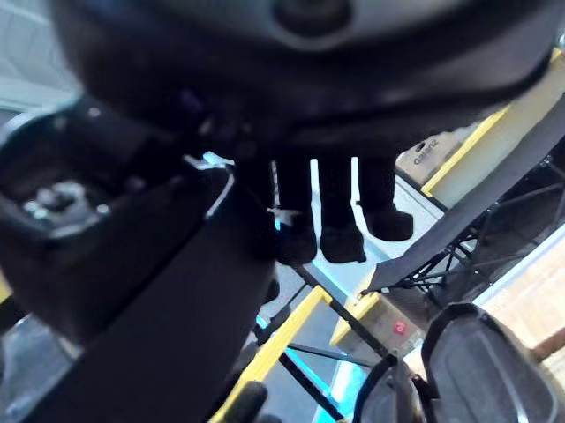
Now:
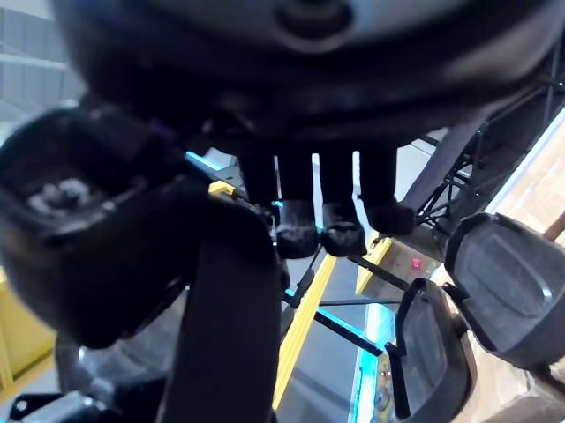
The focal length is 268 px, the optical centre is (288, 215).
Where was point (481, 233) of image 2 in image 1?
[467, 325]
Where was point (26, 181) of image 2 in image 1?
on the gripper
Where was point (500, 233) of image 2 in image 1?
[486, 334]
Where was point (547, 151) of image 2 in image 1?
[553, 255]
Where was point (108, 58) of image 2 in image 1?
on the gripper
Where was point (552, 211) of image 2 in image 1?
[546, 324]
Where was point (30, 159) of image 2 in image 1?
on the gripper
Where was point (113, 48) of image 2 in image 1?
on the gripper
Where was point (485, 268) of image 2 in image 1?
[462, 368]
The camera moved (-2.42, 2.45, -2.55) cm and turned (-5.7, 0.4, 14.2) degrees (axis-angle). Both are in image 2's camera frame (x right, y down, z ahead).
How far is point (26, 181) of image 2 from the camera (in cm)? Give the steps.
In image 1: it moves with the camera, so can't triangulate
Estimated depth ≈ 5.0 cm
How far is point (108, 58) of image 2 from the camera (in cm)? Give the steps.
In image 1: it moves with the camera, so can't triangulate
Estimated depth ≈ 5.1 cm
